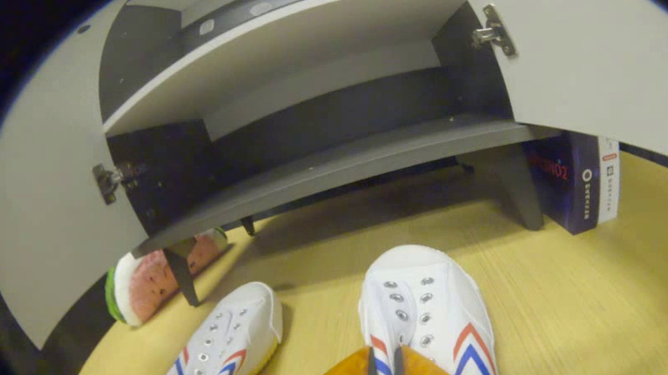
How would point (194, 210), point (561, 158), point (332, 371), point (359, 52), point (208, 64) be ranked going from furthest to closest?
1. point (359, 52)
2. point (194, 210)
3. point (208, 64)
4. point (561, 158)
5. point (332, 371)

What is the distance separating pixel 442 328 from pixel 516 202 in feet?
0.59

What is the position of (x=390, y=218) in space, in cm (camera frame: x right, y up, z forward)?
(7.9, -4.9, 36.4)

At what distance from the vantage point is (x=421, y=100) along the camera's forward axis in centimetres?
44.6

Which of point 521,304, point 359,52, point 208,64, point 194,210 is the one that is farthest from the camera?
point 359,52

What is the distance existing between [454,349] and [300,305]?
169 mm

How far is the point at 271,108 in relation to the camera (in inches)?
18.95

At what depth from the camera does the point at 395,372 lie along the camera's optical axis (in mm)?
89

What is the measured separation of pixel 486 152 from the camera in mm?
229

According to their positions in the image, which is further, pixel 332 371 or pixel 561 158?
pixel 561 158

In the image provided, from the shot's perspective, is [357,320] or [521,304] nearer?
[521,304]

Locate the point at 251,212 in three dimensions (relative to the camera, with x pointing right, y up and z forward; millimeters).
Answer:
(-79, -23, 245)

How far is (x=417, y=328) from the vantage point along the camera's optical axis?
12.9 cm

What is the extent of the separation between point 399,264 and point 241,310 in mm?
140

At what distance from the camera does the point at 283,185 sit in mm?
246

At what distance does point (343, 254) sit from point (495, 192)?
23.6 centimetres

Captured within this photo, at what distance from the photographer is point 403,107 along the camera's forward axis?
0.45m

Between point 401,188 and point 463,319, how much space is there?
364 mm

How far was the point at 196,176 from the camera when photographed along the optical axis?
449mm

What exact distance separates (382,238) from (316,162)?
0.13 metres

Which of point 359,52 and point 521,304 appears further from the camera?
point 359,52

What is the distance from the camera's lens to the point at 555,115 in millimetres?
137

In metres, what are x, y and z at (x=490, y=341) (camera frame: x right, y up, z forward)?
(0.083, -0.092, 0.103)
